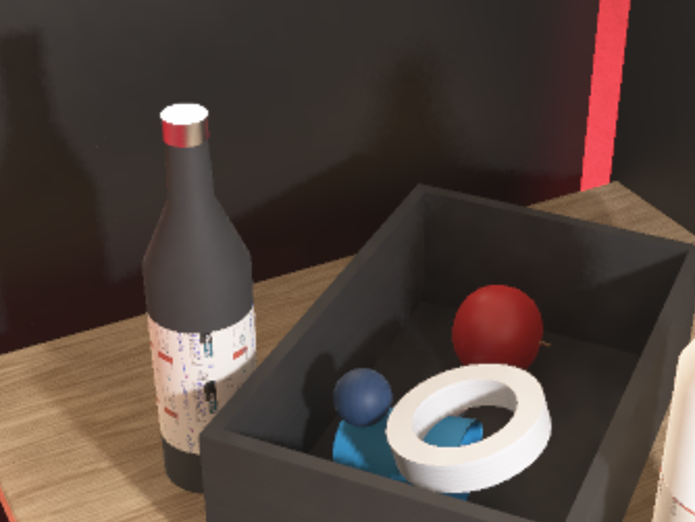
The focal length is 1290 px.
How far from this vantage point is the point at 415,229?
113.8 cm

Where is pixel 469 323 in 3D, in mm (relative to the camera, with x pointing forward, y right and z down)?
(1062, 101, 52)

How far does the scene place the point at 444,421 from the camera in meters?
0.938

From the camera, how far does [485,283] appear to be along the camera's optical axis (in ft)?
3.812

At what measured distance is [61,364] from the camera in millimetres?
1132

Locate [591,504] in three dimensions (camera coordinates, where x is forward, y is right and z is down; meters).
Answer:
(0.800, 0.153, 0.153)

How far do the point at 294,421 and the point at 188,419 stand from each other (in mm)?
81

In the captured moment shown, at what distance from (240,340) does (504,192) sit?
1.952ft

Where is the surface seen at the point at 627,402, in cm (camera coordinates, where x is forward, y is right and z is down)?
(88.5, 19.5, 9.9)

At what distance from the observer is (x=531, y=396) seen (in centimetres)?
88.3

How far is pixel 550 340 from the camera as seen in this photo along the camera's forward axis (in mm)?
1148

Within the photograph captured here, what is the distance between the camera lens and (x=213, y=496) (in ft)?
2.917

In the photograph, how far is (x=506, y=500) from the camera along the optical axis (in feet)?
3.194

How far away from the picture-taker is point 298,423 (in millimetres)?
990
